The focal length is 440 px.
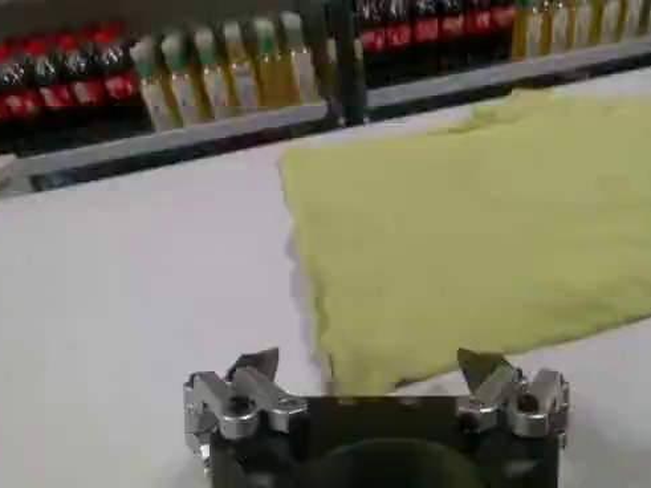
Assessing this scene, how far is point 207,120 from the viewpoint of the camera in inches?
44.04

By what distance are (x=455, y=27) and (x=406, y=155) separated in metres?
0.799

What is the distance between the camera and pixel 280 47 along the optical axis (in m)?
1.099

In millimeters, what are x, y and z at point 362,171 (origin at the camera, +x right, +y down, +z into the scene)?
(42, -81, 492)

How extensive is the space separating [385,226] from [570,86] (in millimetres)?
501

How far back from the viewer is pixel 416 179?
45.4 centimetres

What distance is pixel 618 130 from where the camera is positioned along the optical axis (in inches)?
19.07

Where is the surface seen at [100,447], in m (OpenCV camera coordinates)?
(-0.119, 0.108, 0.234)

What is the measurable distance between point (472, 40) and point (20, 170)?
1181 millimetres

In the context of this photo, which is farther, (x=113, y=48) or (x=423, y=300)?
(x=113, y=48)

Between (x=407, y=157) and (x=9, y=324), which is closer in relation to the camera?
(x=9, y=324)

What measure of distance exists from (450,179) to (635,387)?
0.272m

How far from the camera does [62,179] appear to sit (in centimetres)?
130.8

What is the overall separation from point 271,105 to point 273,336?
0.951m

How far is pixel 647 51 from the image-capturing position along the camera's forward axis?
3.982 feet

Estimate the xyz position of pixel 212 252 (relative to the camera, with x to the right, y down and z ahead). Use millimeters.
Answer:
(-101, 8, 397)

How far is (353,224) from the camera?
0.392m

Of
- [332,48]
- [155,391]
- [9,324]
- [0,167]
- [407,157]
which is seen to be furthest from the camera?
[332,48]

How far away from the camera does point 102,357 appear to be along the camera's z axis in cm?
29.8

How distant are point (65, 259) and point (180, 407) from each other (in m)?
0.261

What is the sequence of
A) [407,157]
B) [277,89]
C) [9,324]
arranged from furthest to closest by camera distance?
[277,89]
[407,157]
[9,324]

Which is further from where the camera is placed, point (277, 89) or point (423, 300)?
point (277, 89)

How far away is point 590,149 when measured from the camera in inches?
17.97
